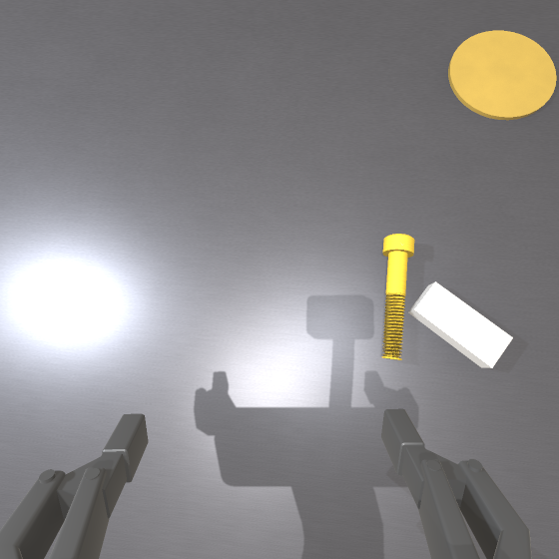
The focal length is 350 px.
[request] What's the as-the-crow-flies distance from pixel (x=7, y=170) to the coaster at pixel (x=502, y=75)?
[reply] ~490 mm
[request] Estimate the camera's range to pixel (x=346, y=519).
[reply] ~260 mm
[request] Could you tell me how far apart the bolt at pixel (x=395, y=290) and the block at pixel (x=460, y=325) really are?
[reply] ~56 mm
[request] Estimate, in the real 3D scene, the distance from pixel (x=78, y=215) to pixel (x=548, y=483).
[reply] ~450 mm
